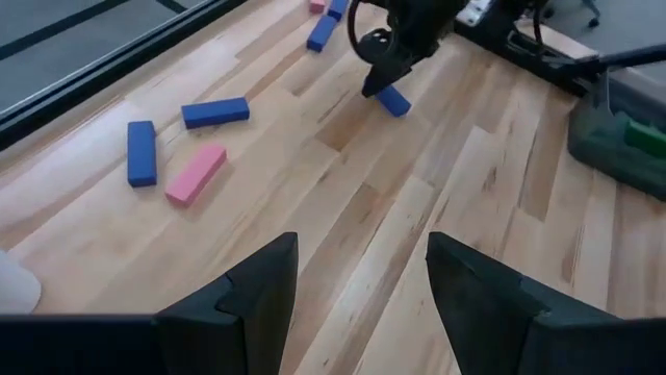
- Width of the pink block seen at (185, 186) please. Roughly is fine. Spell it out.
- three centimetres
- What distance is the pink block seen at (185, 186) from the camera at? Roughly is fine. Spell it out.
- thirty-four centimetres
